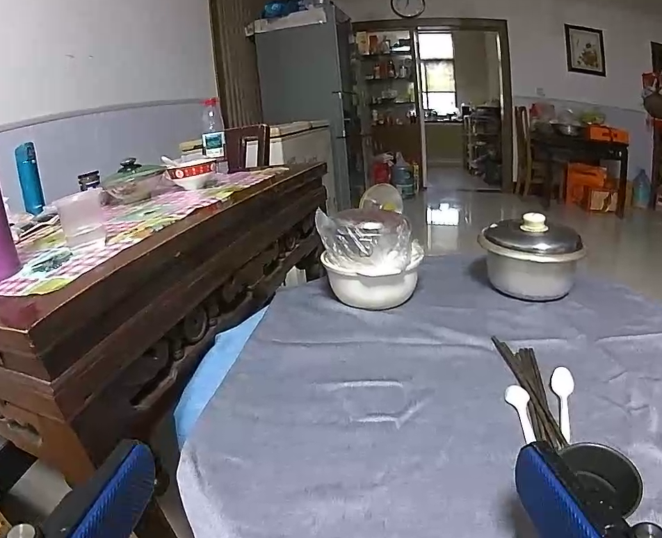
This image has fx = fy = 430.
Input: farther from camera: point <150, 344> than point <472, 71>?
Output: No.
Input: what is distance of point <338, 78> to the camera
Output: Around 292.4 cm.
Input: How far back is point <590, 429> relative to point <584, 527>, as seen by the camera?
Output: By about 33.4 cm.
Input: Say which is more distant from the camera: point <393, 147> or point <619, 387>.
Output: Looks like point <393, 147>.
